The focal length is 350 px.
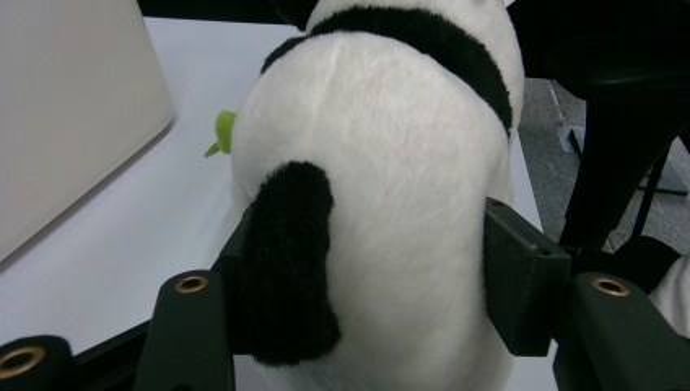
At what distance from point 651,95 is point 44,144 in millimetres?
463

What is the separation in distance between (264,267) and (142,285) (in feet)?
0.582

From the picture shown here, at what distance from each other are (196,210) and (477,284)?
0.213 m

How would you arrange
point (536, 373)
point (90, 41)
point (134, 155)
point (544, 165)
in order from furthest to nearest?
1. point (544, 165)
2. point (134, 155)
3. point (90, 41)
4. point (536, 373)

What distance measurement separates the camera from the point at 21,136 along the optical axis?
0.649 feet

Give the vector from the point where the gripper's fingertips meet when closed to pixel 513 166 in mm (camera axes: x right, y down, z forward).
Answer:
(119, -29, 155)

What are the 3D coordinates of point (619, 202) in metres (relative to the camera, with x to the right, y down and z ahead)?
(0.336, 0.009, 0.429)

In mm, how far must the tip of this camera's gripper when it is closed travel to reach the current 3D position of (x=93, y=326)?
178

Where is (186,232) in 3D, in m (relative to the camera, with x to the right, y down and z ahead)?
(-0.105, 0.024, 0.233)

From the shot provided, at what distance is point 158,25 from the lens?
0.458 m

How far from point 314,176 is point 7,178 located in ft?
0.737

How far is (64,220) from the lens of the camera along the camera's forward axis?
0.240 meters

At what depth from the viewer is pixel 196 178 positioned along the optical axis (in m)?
0.267

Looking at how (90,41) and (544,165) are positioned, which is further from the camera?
(544,165)

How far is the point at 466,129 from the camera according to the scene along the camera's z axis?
77 mm

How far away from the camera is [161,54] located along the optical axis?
0.402 m

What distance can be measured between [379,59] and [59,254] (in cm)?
24.7

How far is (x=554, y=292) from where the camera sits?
6.5 cm

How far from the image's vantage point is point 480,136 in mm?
81

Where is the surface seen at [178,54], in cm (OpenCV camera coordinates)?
(-19.1, -16.1, 40.2)

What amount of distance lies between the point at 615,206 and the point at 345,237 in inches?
19.41

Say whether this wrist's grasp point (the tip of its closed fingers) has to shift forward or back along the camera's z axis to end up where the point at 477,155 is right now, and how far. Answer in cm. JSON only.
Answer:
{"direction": "back", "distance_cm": 3.5}

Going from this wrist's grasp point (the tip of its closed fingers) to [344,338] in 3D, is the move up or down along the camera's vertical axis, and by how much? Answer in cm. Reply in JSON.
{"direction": "down", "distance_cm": 2.3}

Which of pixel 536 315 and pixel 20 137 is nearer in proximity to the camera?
pixel 536 315

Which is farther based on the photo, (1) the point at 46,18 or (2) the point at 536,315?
(1) the point at 46,18

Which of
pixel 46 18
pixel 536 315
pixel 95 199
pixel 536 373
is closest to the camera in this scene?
pixel 536 315

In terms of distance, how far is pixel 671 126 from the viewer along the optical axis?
1.149 ft
